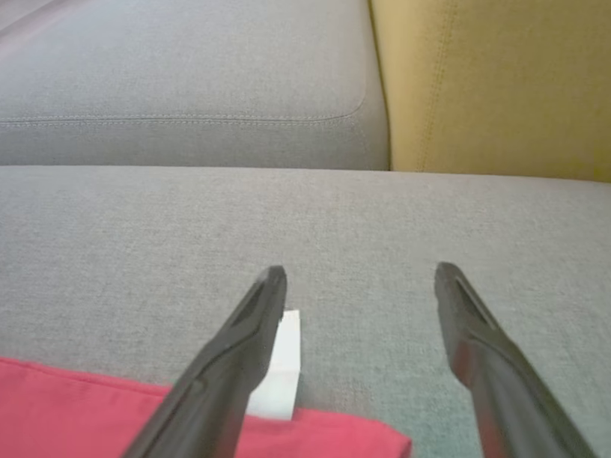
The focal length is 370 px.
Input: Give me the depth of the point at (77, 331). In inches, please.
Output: 7.7 inches
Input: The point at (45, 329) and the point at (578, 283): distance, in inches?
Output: 11.7 inches
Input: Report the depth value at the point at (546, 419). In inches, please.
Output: 2.2 inches
